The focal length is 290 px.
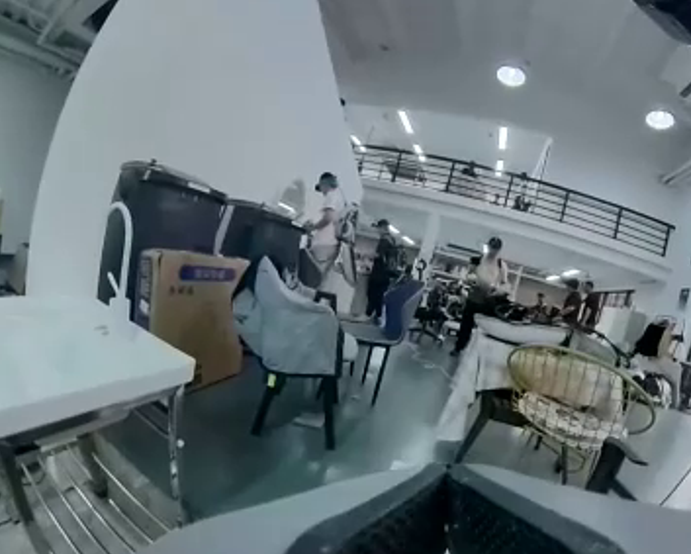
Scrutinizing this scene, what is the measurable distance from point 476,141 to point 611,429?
7.524 m

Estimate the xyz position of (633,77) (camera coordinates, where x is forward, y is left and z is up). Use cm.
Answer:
(324.9, -465.9, 393.3)

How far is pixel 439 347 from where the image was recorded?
3846 millimetres

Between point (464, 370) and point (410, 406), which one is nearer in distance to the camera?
point (464, 370)

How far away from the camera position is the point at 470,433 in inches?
42.70

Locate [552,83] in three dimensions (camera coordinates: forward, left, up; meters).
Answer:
(4.618, -3.823, 4.187)

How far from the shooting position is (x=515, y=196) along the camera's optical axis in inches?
228.92

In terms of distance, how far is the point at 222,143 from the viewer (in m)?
2.313

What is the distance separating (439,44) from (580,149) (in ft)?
12.595

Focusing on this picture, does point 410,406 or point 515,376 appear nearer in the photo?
point 515,376

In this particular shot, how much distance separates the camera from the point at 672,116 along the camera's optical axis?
286.2 centimetres

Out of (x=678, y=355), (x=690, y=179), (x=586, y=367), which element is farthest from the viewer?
(x=690, y=179)

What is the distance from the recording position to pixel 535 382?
3.023 ft

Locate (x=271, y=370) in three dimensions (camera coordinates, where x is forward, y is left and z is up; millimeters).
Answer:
(1187, 308, -365)

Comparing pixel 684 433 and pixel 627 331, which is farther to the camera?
pixel 627 331

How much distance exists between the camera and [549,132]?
5264mm

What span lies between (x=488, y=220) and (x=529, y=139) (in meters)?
2.464

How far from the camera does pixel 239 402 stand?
152.2cm

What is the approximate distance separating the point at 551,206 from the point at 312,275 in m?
5.876

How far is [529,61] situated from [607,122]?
209.7cm

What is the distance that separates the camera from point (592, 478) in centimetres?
29.5

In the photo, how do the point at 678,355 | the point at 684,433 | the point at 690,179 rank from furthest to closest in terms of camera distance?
the point at 690,179 → the point at 678,355 → the point at 684,433

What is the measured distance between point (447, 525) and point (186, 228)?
1.802m
